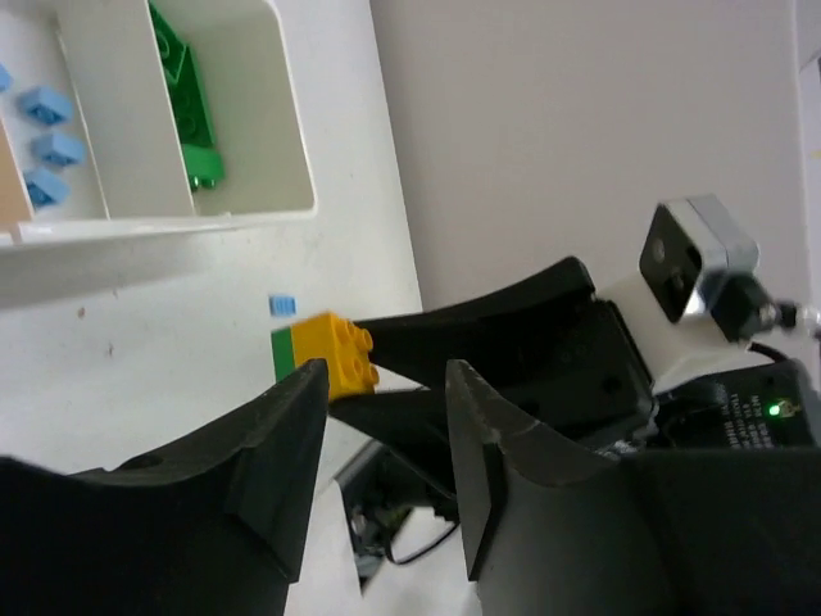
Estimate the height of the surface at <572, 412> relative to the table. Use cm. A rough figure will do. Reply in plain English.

It's 25 cm up.

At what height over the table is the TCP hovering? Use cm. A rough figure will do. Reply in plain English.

I'd estimate 20 cm.

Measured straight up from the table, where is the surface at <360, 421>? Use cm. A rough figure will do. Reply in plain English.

Its height is 16 cm.

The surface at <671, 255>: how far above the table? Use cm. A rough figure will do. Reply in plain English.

It's 29 cm up.

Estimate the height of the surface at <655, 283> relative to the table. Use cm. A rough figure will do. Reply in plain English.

It's 29 cm up.

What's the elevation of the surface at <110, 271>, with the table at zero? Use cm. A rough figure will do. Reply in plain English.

It's 0 cm up.

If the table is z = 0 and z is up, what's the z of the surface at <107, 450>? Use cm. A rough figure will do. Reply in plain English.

Its height is 0 cm.

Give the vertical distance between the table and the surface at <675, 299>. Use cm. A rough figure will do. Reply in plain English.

It's 29 cm up.

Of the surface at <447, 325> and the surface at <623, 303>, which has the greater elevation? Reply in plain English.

The surface at <623, 303> is higher.

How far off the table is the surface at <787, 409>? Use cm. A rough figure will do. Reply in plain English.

Its height is 34 cm.

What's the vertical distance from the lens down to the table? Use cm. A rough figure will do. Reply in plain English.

The camera is at 26 cm.

